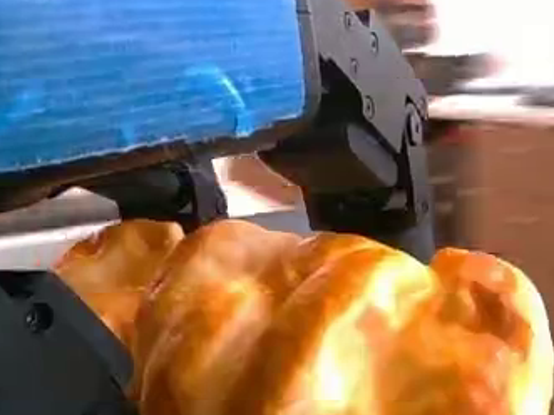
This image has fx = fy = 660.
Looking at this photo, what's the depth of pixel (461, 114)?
2.24 metres
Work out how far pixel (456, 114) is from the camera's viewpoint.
2.27 metres
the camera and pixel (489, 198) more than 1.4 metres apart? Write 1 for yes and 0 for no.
1
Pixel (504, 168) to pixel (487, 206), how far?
0.15 metres
